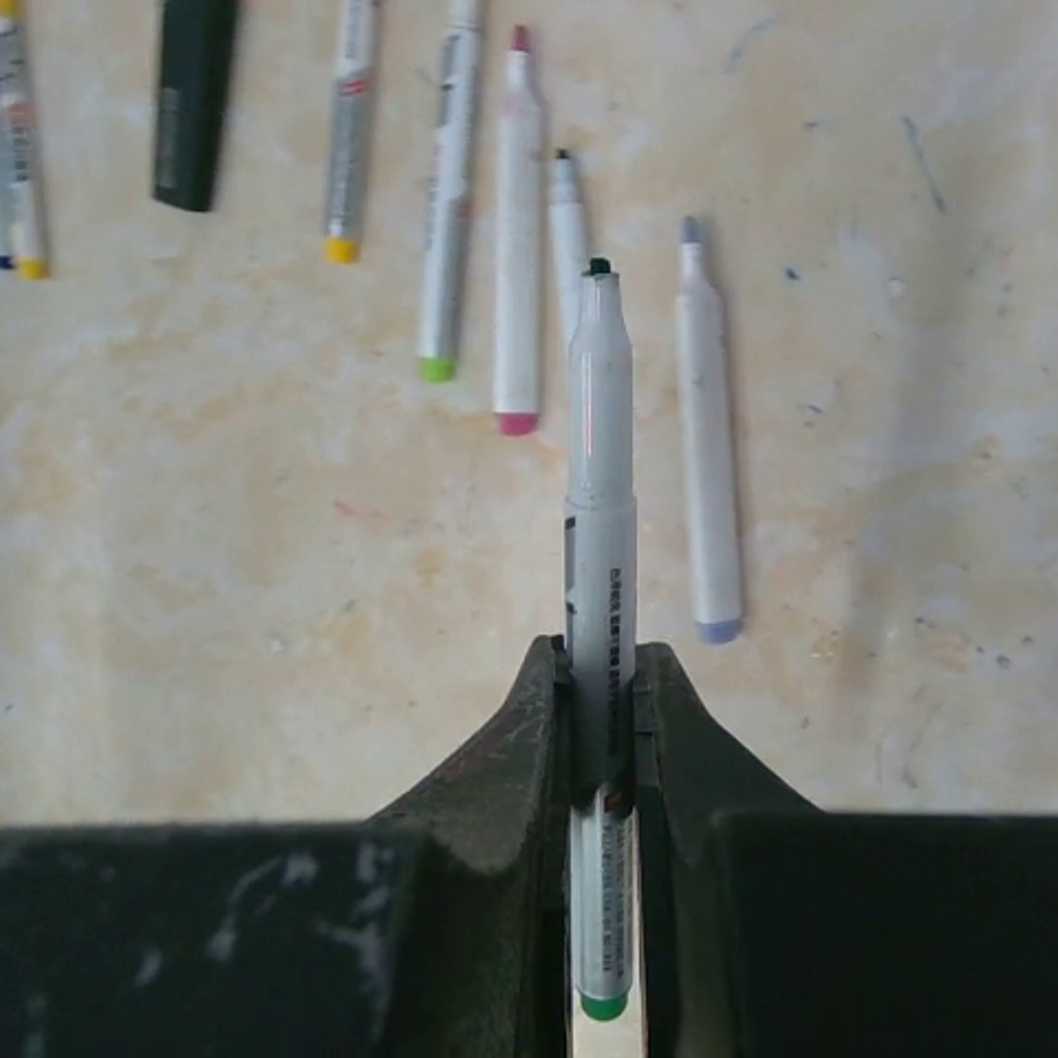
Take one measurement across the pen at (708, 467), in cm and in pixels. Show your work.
Physical size ≈ 11.2 cm
Edges: (694, 218), (719, 641)
Apparent size = √((719 - 694)² + (641 - 218)²) = 424 px
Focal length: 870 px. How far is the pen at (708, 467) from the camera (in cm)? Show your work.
Depth = focal length × physical size / apparent size = 870 × 11.2 / 424 = 23.0 cm
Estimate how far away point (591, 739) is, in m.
0.10
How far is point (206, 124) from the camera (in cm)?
29.3
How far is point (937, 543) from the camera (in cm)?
21.3
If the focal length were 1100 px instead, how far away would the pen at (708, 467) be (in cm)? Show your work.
Depth = focal length × physical size / apparent size = 1100 × 11.2 / 424 = 29.1 cm
